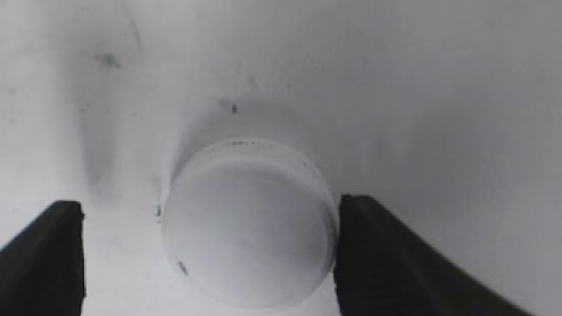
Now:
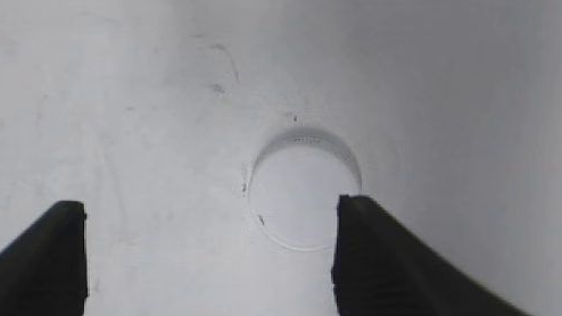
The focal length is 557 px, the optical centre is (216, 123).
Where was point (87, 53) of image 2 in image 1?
out of view
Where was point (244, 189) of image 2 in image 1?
[158, 213]
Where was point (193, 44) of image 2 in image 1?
out of view
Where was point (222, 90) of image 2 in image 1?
[116, 62]
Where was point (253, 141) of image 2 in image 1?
[169, 143]
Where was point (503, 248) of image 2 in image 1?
[546, 303]
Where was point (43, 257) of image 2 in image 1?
on the gripper
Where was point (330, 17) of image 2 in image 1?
out of view
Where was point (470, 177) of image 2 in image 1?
[506, 202]
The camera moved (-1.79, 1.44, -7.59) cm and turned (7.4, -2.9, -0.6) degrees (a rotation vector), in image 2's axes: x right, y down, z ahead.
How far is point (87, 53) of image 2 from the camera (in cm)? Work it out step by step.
In image 1: out of view, so can't triangulate
Estimated depth ≈ 20.8 cm
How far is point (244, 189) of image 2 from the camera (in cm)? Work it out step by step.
In image 1: (158, 213)
Lens distortion: small
With the camera's turn undone = (158, 213) rotated by (-7.4, 2.9, 0.6) degrees = (184, 288)
Shift in y = 288 - 189 = 99 px
Pixels from centre = 288 - 123 = 165 px
Depth = (focal length × move down - pixels from centre × move ahead) / shift = (557 × 1.44 - 165 × (-7.59)) / 99 = (802.08 - (-1252.35)) / 99 = 2054.43 / 99 = 20.8 cm
